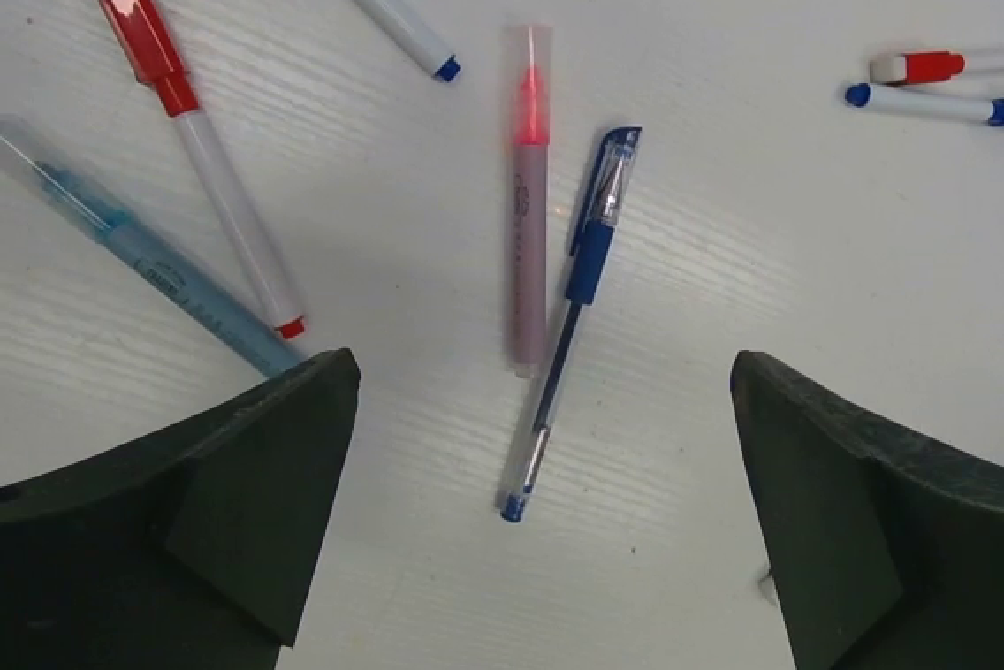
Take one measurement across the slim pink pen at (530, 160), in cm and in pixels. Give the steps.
Actual size ≈ 12.1 cm
Edge pixels: (526, 377), (533, 25)
Size in the image = √((533 − 526)² + (377 − 25)²) = 352 px
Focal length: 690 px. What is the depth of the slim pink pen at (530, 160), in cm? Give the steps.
Depth = focal length × actual size ÷ size in the image = 690 × 12.1 ÷ 352 = 23.7 cm
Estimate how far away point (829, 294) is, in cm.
29.0
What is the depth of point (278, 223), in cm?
21.5
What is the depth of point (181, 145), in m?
0.202
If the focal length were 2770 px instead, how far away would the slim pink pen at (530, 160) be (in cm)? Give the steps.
Depth = focal length × actual size ÷ size in the image = 2770 × 12.1 ÷ 352 = 95.2 cm
